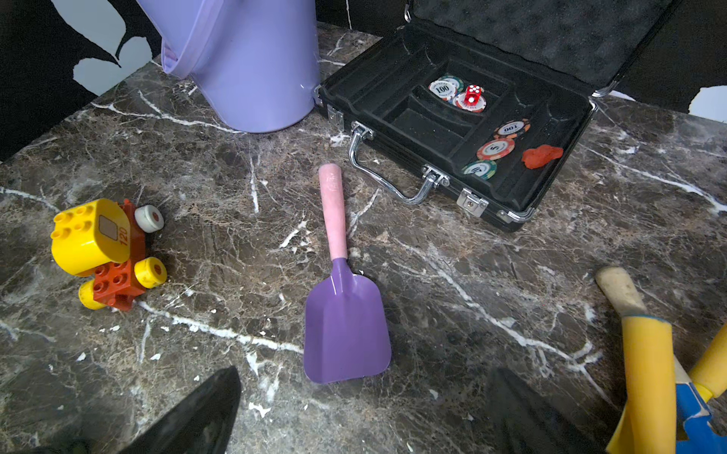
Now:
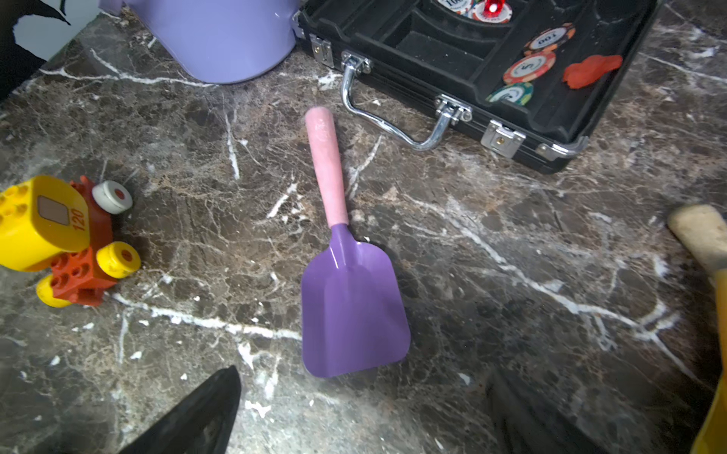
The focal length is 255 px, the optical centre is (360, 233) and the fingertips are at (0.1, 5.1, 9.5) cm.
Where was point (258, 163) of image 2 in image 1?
[275, 201]
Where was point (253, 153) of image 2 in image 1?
[271, 192]
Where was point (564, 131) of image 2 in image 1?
[517, 203]
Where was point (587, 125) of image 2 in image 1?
[535, 199]
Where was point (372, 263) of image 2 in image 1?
[365, 292]
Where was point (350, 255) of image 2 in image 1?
[347, 284]
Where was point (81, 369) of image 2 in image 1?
[104, 365]
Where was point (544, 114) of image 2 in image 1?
[506, 186]
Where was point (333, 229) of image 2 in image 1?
[334, 261]
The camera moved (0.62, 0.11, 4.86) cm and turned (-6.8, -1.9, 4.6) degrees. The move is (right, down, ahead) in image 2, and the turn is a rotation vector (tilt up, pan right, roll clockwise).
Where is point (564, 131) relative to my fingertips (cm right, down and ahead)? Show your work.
In image 1: (517, 203)
Lens distortion: small
Without the rotation = (517, 203) rotated by (6.8, 1.9, -4.6) degrees = (529, 157)
Parallax in x = 529 − 564 = -35 px
Pixels from centre = 529 − 360 = 169 px
Depth = (focal length × move right − pixels from centre × move ahead) ÷ parallax = (255 × 0.62 − 169 × 4.86) ÷ (-35) = (158.1 − 821.34) ÷ (-35) = -663.24 ÷ (-35) = 18.9 cm
Right of the camera ≈ 15.2 cm
Down from the camera ≈ -7.1 cm
From the fingertips = (right, down, depth) − fingertips = (15.2, -7.1, 18.9) − (0.1, 5.1, 9.5) = (15.1, -12.2, 9.4) cm
Would the fingertips close on that exact spot? no
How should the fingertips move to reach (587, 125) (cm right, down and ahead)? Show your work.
In image 1: (535, 199)
Lens distortion: small
Without the rotation = (535, 199) rotated by (6.8, 1.9, -4.6) degrees = (548, 151)
Parallax in x = 548 − 587 = -39 px
Pixels from centre = 548 − 360 = 188 px
Depth = (focal length × move right − pixels from centre × move ahead) ÷ parallax = (255 × 0.62 − 188 × 4.86) ÷ (-39) = (158.1 − 913.68) ÷ (-39) = -755.58 ÷ (-39) = 19.4 cm
Right of the camera ≈ 17.4 cm
Down from the camera ≈ -7.7 cm
From the fingertips = (right, down, depth) − fingertips = (17.4, -7.7, 19.4) − (0.1, 5.1, 9.5) = (17.3, -12.8, 9.9) cm
Would the fingertips close on that exact spot? no
